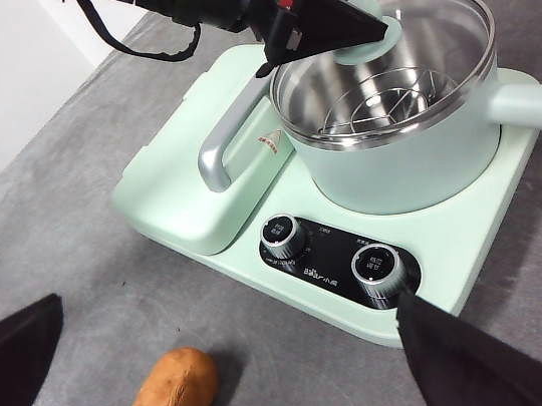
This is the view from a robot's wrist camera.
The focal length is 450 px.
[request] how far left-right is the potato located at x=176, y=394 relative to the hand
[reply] Left by 0.042 metres.
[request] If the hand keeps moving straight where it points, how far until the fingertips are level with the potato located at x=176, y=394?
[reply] About 0.171 metres.
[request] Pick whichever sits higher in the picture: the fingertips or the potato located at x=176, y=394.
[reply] The fingertips.
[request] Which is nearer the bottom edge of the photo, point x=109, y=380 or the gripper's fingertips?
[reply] Point x=109, y=380.
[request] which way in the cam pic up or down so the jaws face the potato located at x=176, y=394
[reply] Down.
